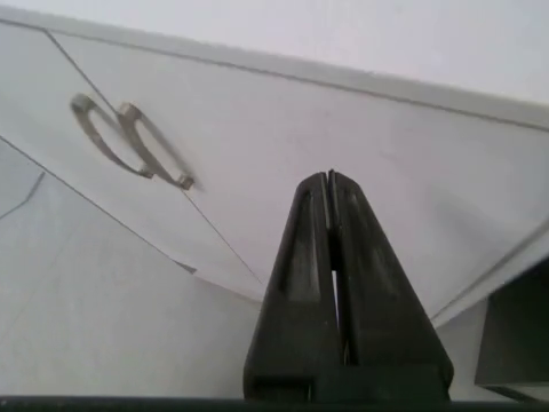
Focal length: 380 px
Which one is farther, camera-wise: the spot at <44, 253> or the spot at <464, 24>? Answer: Looks like the spot at <44, 253>.
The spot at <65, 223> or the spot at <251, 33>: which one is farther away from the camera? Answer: The spot at <65, 223> is the more distant one.
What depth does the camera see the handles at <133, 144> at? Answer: Depth: 27.2 cm.
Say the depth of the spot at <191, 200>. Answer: Approximately 38.1 cm.
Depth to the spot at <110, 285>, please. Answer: That's 107.4 cm.
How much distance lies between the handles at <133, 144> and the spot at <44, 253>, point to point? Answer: 107.8 cm
